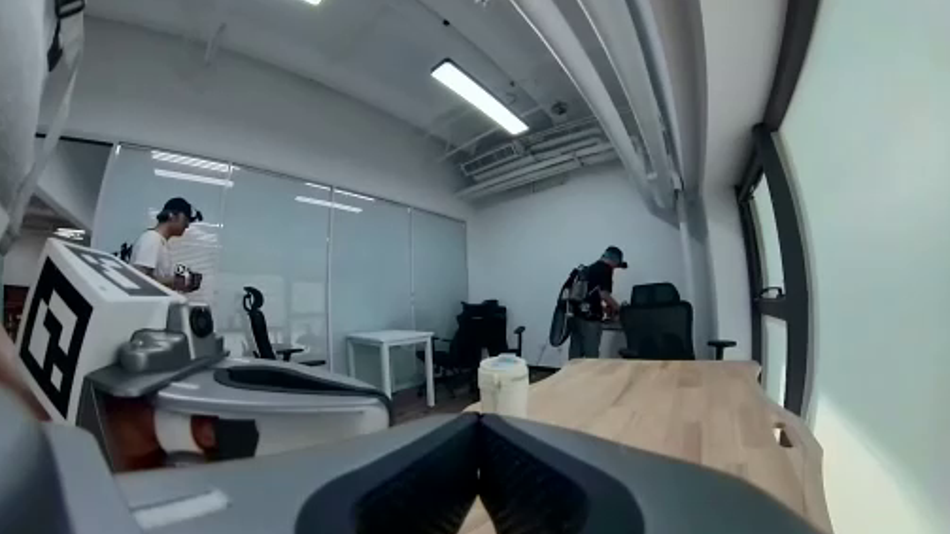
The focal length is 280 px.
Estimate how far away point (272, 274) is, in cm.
236.8
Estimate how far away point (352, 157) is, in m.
3.03
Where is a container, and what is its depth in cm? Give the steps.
Pixel: (503, 383)
Edge pixels: (478, 385), (527, 385)
Size in pixels = 527 - 478 = 49 px
Physical size: about 8.4 cm
Distance from the camera = focal length * physical size / size in pixels = 280 * 8.4 / 49 = 48.0 cm
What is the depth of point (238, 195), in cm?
213.1
